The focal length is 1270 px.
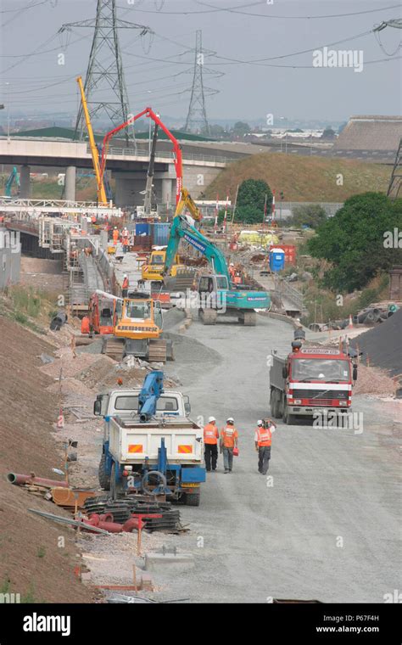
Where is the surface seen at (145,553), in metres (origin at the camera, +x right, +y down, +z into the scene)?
(-0.84, 3.48, 19.06)

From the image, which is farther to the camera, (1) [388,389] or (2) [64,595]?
(1) [388,389]

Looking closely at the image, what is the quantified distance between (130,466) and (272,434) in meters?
10.6

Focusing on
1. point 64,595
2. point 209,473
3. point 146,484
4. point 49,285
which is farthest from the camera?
point 49,285

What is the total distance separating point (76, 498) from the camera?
71.8 feet

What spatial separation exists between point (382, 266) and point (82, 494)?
51.5m

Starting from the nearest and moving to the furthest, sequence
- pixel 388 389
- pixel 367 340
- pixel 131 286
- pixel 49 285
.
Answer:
pixel 388 389, pixel 367 340, pixel 131 286, pixel 49 285

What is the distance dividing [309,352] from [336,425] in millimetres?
2260

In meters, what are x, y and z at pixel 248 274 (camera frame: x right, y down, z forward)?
(2.96, -2.96, 78.25)

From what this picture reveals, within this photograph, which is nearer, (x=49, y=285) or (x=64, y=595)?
(x=64, y=595)

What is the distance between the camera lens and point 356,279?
72.9 meters

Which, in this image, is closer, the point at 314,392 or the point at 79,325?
the point at 314,392

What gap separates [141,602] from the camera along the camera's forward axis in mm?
15688

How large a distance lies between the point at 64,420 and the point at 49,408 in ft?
3.75

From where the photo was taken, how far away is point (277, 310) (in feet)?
209

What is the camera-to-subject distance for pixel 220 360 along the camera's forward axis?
47.4m

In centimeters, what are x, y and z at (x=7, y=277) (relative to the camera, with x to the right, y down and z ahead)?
(-931, -218, 6088)

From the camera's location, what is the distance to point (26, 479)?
848 inches

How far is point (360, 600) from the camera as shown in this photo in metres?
17.0

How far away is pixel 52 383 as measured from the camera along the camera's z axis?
37219 mm

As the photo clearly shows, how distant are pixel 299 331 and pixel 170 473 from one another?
28.7 m

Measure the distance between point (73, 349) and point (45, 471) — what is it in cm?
1879

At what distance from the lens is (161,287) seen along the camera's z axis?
210 ft
